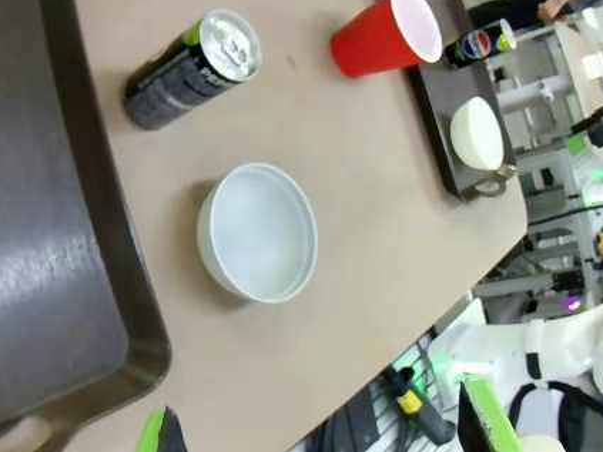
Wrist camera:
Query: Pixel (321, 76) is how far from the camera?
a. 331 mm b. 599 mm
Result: b
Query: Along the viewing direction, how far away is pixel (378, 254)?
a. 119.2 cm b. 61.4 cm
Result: b
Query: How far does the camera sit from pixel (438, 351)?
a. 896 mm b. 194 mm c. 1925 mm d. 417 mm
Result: a
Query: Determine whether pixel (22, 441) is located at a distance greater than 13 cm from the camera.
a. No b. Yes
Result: b
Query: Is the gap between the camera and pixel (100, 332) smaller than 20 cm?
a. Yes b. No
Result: b
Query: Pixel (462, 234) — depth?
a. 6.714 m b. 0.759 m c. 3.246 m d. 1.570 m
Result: b
